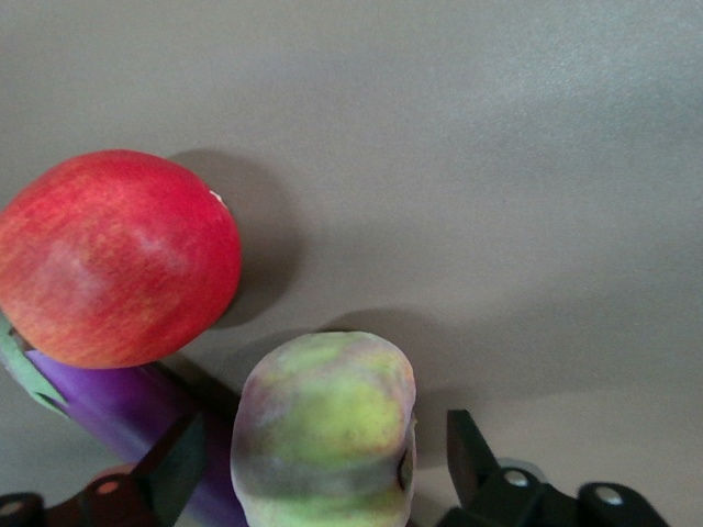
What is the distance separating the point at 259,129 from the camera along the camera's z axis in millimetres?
174

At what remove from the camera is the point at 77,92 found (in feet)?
0.593

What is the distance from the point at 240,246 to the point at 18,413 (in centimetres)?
16.4

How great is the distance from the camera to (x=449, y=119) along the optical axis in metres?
0.164

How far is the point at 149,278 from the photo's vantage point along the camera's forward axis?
0.129 meters

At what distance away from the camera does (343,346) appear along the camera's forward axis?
14.7 centimetres

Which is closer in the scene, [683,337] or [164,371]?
[683,337]

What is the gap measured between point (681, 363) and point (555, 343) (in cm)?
5.0

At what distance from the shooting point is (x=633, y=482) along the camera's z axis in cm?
18.3

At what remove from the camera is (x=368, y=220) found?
0.576 feet

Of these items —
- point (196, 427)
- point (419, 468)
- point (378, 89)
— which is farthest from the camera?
point (419, 468)

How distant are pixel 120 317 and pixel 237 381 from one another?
0.266 ft

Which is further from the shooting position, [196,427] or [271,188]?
[271,188]

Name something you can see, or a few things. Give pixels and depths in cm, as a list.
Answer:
- lumpy yellow-pink fruit (324, 434): 12.4 cm

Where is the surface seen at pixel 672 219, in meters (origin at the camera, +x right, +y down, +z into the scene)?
(0.121, -0.018, 0.160)

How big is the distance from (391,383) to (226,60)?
140mm

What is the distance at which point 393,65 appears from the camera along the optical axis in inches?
6.39

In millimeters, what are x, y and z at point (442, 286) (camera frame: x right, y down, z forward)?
(37, 9, 177)
